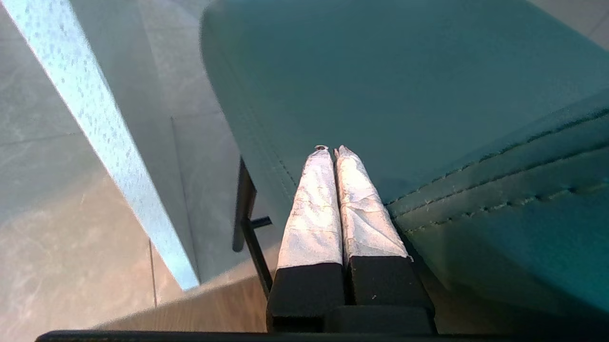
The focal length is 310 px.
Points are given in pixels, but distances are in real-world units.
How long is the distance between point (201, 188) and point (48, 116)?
58.3 centimetres

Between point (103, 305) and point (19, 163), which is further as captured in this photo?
point (19, 163)

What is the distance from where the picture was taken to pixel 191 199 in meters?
0.858

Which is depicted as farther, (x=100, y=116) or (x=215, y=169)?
(x=215, y=169)

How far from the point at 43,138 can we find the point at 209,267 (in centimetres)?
67.6

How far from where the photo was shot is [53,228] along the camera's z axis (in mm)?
752

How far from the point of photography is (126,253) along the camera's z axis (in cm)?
74.1

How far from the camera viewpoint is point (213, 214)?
84.0 cm

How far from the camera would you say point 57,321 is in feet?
2.067

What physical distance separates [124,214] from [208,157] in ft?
0.931

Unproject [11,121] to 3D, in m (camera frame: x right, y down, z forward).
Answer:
(-0.916, -0.162, 0.945)

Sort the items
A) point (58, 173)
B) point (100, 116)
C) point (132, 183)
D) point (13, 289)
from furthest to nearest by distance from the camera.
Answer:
point (58, 173)
point (13, 289)
point (132, 183)
point (100, 116)

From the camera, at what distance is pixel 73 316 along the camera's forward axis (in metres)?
0.640

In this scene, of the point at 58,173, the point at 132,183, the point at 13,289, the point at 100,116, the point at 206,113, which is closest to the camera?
the point at 100,116

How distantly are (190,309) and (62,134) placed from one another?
705 millimetres

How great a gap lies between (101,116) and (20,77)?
1171 mm

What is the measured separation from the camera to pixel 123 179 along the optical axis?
36.7 cm

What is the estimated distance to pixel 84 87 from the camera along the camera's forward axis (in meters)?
0.258

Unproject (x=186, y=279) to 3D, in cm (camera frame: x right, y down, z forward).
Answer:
(-25.9, 22.8, 66.2)

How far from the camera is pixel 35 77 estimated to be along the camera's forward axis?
42.71 inches

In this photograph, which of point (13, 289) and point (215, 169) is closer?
point (13, 289)

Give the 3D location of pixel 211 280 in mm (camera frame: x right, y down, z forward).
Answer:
(-228, 253, 732)

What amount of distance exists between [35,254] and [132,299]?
0.856 feet
